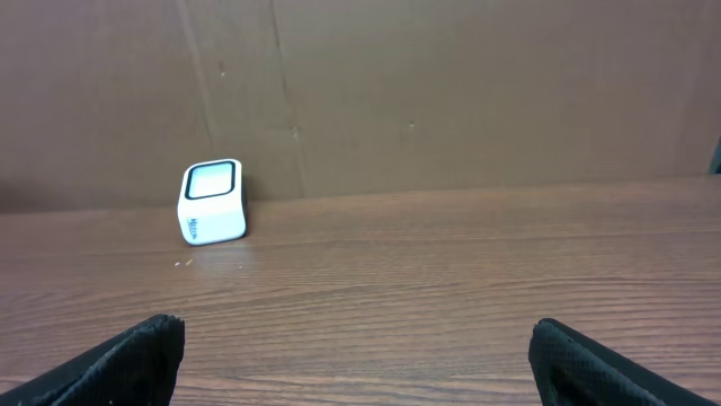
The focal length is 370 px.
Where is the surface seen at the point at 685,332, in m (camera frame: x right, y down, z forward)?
(0.281, 0.112, 0.310)

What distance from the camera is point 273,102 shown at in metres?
0.589

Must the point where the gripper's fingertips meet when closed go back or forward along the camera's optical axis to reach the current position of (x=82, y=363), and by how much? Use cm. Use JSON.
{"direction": "back", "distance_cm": 2.9}

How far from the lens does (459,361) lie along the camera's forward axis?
12.06 inches

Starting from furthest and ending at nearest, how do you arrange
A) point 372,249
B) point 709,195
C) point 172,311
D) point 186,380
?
1. point 709,195
2. point 372,249
3. point 172,311
4. point 186,380

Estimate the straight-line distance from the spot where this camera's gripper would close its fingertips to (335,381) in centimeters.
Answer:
23.5

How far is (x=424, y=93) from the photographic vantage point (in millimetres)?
561

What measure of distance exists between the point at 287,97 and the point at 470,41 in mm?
288

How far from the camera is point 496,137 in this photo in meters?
0.580

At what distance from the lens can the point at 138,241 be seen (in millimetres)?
558

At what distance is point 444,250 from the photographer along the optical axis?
45.7 cm

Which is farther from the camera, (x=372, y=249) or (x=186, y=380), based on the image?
(x=372, y=249)

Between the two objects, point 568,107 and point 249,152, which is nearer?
point 568,107

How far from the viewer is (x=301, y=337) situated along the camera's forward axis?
0.348 m

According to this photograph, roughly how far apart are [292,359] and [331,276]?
12.1cm

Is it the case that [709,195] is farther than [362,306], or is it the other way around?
[709,195]

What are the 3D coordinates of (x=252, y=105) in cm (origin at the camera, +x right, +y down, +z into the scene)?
(-17.0, -15.7, 59.5)

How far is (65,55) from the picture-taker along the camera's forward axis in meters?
0.590

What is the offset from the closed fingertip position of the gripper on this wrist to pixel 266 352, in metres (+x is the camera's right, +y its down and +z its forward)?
(-0.084, 0.104, 0.241)

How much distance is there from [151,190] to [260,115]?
0.272 metres

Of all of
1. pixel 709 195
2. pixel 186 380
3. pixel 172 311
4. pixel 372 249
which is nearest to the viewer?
pixel 186 380

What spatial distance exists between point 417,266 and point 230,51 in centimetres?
42.8

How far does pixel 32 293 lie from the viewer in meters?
0.459

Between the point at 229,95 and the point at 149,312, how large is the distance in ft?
1.154

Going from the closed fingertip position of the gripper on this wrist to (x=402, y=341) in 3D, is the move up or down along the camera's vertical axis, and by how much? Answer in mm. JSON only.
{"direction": "down", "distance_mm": 92}

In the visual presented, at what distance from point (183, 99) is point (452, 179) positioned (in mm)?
468

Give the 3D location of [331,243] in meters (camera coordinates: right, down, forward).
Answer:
(-0.035, 0.057, 0.501)
